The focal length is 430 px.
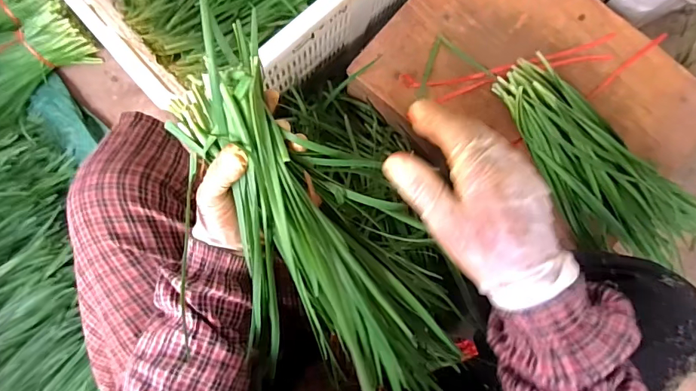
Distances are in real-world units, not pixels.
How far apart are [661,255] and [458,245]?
460 mm

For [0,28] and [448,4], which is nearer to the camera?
[448,4]

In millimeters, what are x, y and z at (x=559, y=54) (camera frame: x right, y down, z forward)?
(304, -204, 645)

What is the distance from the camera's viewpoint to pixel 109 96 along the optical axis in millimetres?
886

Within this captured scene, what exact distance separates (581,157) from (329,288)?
413 mm

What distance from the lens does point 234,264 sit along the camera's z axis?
383 millimetres

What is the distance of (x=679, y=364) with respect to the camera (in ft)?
1.344

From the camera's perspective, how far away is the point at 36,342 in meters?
0.753

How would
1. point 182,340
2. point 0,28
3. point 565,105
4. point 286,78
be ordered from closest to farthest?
point 182,340
point 565,105
point 286,78
point 0,28

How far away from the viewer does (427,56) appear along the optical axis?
2.081 feet

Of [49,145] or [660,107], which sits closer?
[660,107]

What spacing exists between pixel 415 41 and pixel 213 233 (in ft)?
1.397

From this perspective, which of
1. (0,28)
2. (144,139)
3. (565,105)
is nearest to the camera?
(144,139)

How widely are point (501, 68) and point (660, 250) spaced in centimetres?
32.7

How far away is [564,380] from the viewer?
0.938 feet

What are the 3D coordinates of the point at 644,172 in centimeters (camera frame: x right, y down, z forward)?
(39.4, -3.1, 60.2)

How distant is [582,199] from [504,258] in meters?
0.366

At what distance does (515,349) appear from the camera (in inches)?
12.34

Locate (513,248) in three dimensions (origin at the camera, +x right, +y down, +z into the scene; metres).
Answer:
(0.112, 0.037, 0.300)

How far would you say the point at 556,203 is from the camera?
2.011 feet

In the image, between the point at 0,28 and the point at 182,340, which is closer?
the point at 182,340

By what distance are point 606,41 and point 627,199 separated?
237mm

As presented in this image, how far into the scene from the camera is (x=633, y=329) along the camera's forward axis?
301 millimetres
